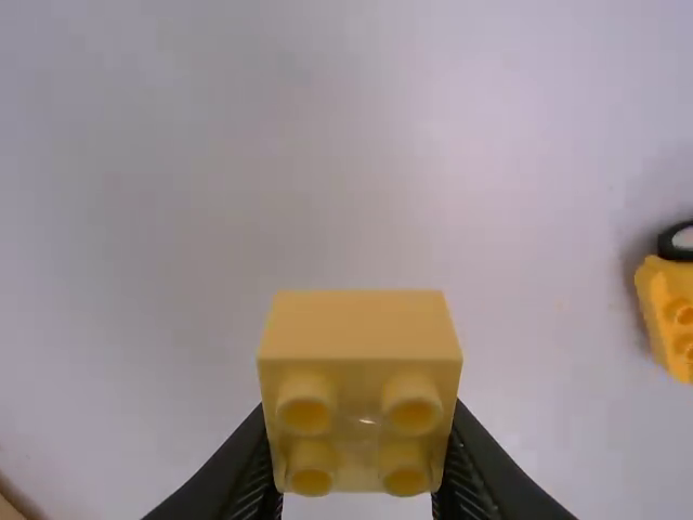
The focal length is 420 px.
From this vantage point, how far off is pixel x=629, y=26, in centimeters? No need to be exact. About 14cm.
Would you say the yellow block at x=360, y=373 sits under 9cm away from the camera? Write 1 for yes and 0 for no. 1
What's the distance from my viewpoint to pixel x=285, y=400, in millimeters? About 66mm.
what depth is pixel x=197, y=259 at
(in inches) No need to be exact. About 7in.
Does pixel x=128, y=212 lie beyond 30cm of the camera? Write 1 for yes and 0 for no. 0
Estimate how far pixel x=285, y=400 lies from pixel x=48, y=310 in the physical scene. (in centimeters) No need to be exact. About 16cm.
